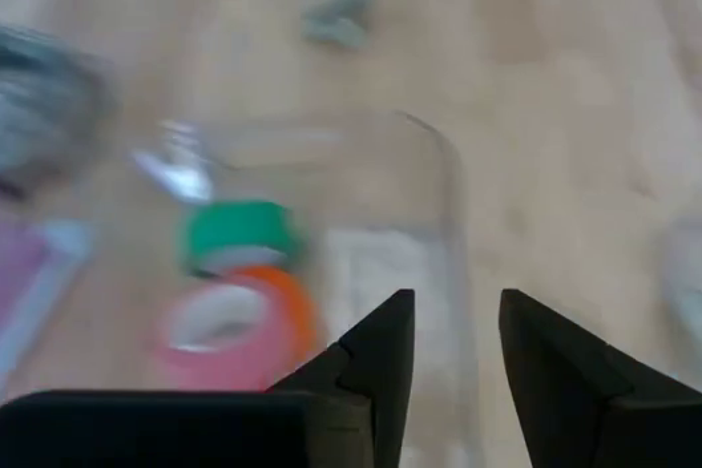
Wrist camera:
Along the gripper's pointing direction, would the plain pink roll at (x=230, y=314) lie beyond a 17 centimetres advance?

no

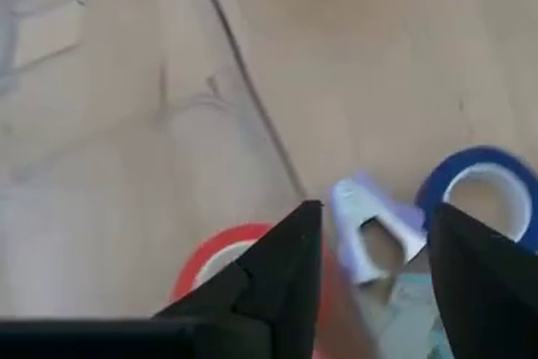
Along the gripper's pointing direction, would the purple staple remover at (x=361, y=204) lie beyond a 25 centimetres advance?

no

